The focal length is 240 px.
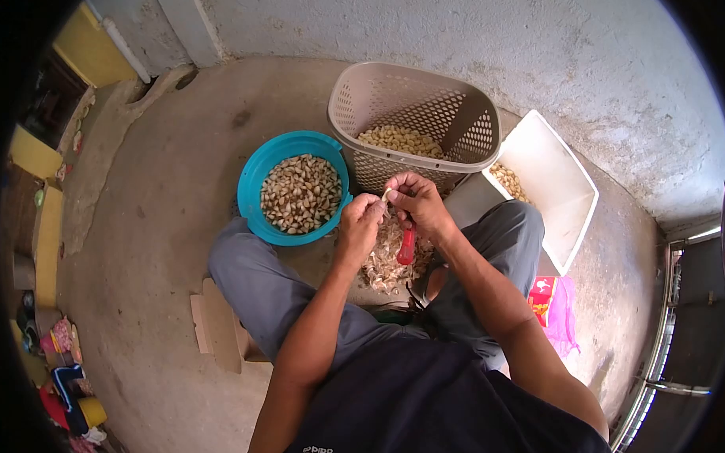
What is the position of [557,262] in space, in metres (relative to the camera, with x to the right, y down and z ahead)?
(0.550, 0.096, 0.513)

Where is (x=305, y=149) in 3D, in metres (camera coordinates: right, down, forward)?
(-0.215, -0.289, 0.860)

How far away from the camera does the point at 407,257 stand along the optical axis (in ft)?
1.575

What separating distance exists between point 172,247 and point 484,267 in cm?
126.9

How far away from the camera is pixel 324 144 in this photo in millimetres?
796

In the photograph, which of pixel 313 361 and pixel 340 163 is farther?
pixel 340 163

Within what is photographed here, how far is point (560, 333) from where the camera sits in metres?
0.587

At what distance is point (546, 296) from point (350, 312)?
0.632 metres

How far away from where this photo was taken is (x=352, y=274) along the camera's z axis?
1.283ft

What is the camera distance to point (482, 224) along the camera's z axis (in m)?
0.496

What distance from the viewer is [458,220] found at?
802mm

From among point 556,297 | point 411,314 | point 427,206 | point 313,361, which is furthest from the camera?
point 556,297

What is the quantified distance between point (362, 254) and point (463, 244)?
0.567 ft

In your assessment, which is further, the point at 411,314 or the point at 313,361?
the point at 411,314

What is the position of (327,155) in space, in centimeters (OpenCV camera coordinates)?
(-12.7, -25.7, 84.5)

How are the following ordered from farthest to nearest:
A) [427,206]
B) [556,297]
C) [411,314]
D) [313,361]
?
[556,297] → [411,314] → [427,206] → [313,361]

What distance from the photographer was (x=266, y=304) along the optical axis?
0.384 meters

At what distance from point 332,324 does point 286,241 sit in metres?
0.402

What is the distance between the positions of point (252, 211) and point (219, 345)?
617mm

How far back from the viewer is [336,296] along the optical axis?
377 mm

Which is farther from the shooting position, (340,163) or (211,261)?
(340,163)

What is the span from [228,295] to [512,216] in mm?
574

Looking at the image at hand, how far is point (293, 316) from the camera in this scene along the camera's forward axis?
1.317ft
